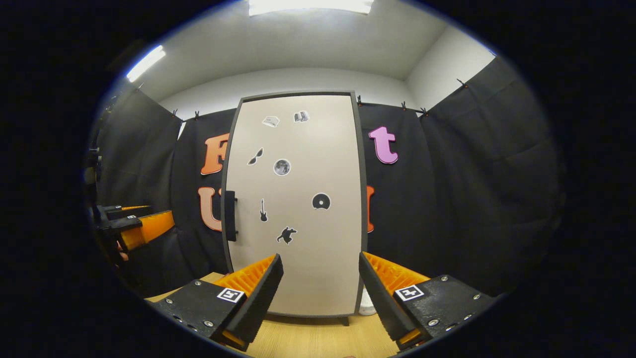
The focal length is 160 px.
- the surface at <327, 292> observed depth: 33.6cm.
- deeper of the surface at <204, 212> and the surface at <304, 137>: The surface at <204, 212>.
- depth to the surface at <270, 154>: 41.1cm.
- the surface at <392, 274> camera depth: 9.1cm.
